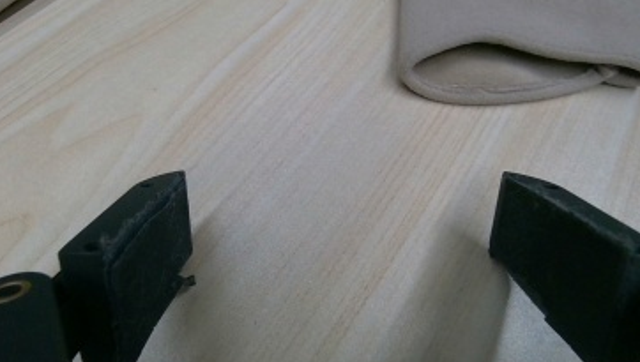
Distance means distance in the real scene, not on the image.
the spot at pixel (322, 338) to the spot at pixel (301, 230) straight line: 2.9 centimeters
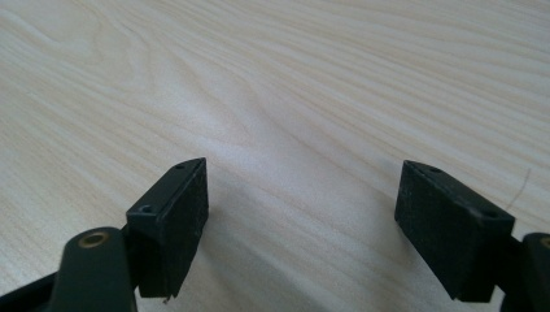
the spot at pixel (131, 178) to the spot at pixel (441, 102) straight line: 14.6 centimeters
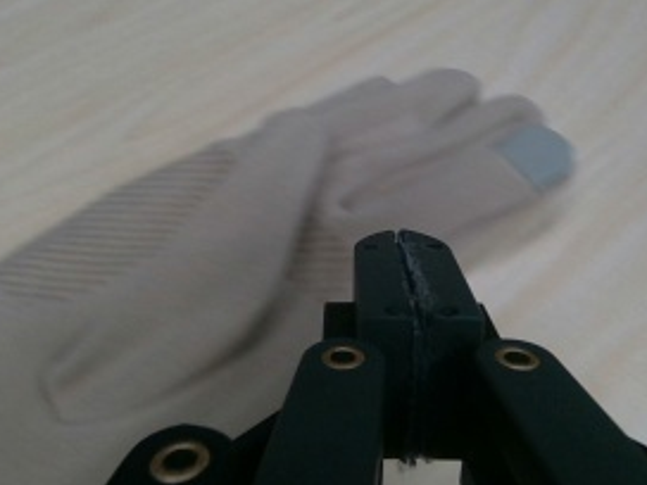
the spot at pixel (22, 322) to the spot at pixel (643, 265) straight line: 18.9 centimeters
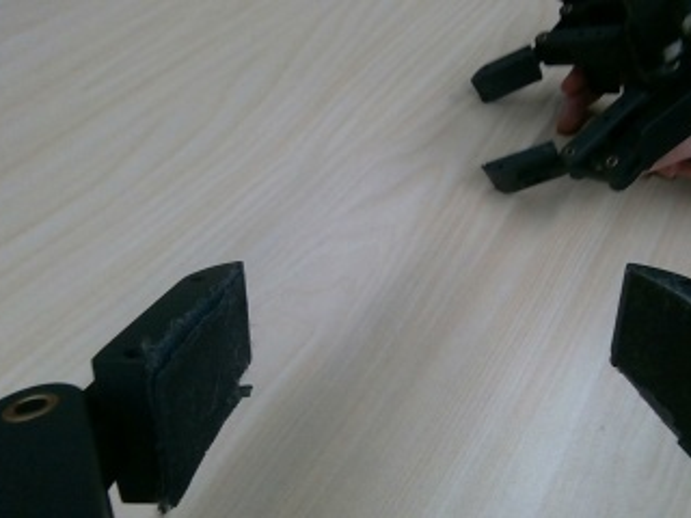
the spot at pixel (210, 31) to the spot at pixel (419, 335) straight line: 24.0 centimeters
